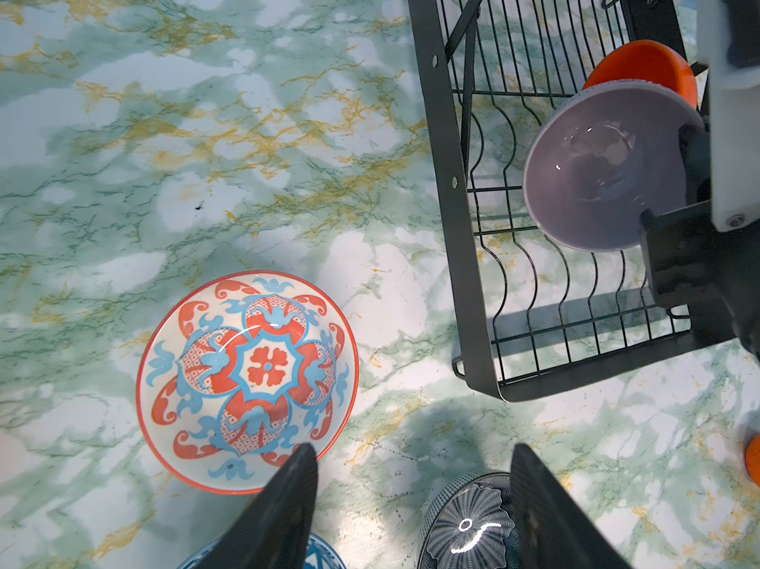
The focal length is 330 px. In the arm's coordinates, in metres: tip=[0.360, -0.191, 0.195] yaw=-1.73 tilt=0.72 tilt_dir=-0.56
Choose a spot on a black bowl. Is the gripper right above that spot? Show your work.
Black bowl: pixel (468, 528)
Where the gripper would land: (344, 394)
Gap right in the picture ≈ 0.110 m
Gap up in the picture ≈ -0.110 m
Picture right, in the arm's axes = (cos(yaw), sin(yaw)) = (cos(-1.73), sin(-1.73)) = (-0.159, -0.987)
Picture up, in the arm's axes = (-sin(yaw), cos(yaw)) = (0.987, -0.159)
Move = gap right × picture right + gap up × picture up = 0.110 × (-0.159, -0.987) + (-0.110) × (0.987, -0.159) = (-0.126, -0.091) m
New position = tip + move = (0.360, -0.191) + (-0.126, -0.091) = (0.234, -0.282) m
Length of the move = √((-0.126)² + (-0.091)²) = 0.155 m
Lined up (within 0.02 m)? 0.155 ≥ 0.02, so no
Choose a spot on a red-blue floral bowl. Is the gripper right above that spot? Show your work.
Red-blue floral bowl: pixel (248, 375)
Where the gripper would land: (344, 394)
Gap right in the picture ≈ -0.064 m
Gap up in the picture ≈ 0.010 m
Picture right, in the arm's axes = (cos(yaw), sin(yaw)) = (cos(-1.73), sin(-1.73)) = (-0.159, -0.987)
Picture up, in the arm's axes = (-sin(yaw), cos(yaw)) = (0.987, -0.159)
Move = gap right × picture right + gap up × picture up = -0.064 × (-0.159, -0.987) + 0.010 × (0.987, -0.159) = (0.020, 0.062) m
New position = tip + move = (0.360, -0.191) + (0.020, 0.062) = (0.380, -0.129) m
Length of the move = √(0.020² + 0.062²) = 0.065 m
Lined up (within 0.02 m)? 0.065 ≥ 0.02, so no
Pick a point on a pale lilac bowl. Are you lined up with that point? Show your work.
Pale lilac bowl: pixel (593, 167)
Where the gripper would land: (344, 394)
Gap right in the picture ≈ 0.188 m
Gap up in the picture ≈ 0.160 m
Picture right, in the arm's axes = (cos(yaw), sin(yaw)) = (cos(-1.73), sin(-1.73)) = (-0.159, -0.987)
Picture up, in the arm's axes = (-sin(yaw), cos(yaw)) = (0.987, -0.159)
Move = gap right × picture right + gap up × picture up = 0.188 × (-0.159, -0.987) + 0.160 × (0.987, -0.159) = (0.128, -0.211) m
New position = tip + move = (0.360, -0.191) + (0.128, -0.211) = (0.488, -0.402) m
Length of the move = √(0.128² + (-0.211)²) = 0.247 m
Lined up (within 0.02 m)? 0.247 ≥ 0.02, so no
